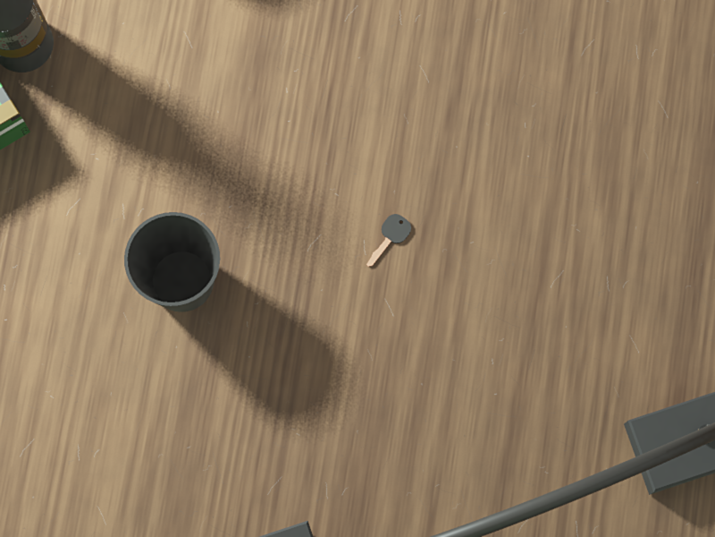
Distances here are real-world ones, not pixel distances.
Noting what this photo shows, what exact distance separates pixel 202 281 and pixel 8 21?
29.8 centimetres

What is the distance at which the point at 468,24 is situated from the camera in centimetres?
178.1

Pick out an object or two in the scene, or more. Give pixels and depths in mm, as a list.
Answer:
- key (391, 234): 1732 mm

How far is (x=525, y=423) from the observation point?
1.697m

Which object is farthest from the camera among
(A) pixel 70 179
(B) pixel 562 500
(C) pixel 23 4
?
(A) pixel 70 179

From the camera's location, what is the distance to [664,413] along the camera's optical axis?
1.669 m

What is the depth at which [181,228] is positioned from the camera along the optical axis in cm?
167.2

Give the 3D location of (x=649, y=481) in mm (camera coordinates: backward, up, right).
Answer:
(-1661, -194, 265)

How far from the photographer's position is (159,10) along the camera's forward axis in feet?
5.853

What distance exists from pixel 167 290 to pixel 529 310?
13.43 inches

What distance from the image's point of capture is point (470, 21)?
70.15 inches

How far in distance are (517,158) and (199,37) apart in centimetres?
33.0

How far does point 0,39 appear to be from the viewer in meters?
1.678

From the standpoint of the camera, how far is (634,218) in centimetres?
173.9

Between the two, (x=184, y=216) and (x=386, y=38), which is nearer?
(x=184, y=216)

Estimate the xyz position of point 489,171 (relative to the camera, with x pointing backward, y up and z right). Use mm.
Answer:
(-1749, 93, 126)

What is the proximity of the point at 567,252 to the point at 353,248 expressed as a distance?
0.203m
